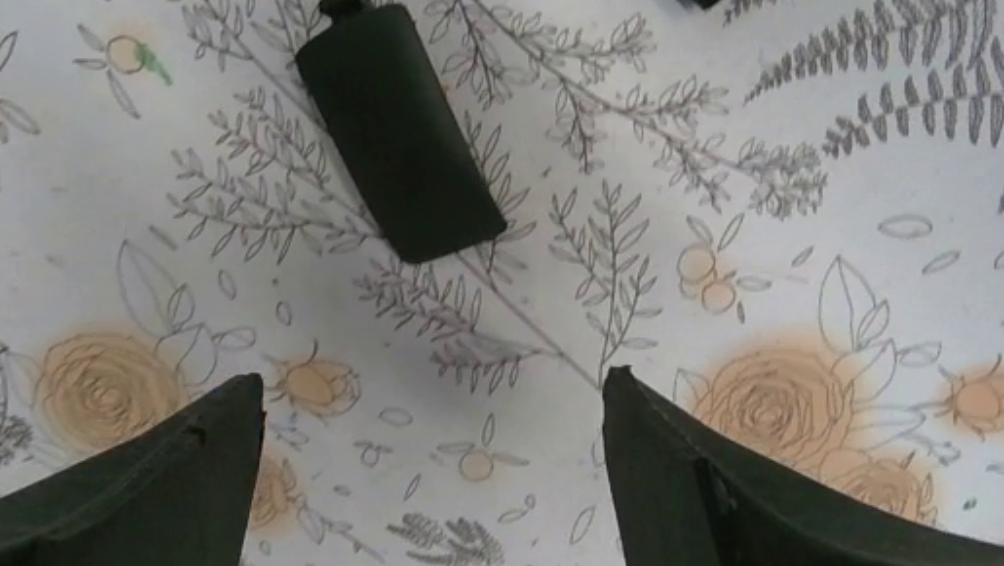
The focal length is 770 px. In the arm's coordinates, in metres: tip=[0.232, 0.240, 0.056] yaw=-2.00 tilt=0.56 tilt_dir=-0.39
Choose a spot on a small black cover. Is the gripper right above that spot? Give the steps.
Small black cover: at (402, 149)
Where the gripper would land: (438, 317)
Error right in the image ≈ -0.007 m
Error up in the image ≈ 0.043 m
Image right, in the arm's axes = (cos(yaw), sin(yaw)) = (cos(-2.00), sin(-2.00)) = (-0.416, -0.909)
Image up, in the arm's axes = (-sin(yaw), cos(yaw)) = (0.909, -0.416)
Move = error right × image right + error up × image up = -0.007 × (-0.416, -0.909) + 0.043 × (0.909, -0.416) = (0.042, -0.012) m
Target = tip + move = (0.232, 0.240) + (0.042, -0.012) = (0.274, 0.228) m
Distance to move = √(0.042² + (-0.012)²) = 0.044 m
Lined up (within 0.02 m)? 0.044 ≥ 0.02, so no
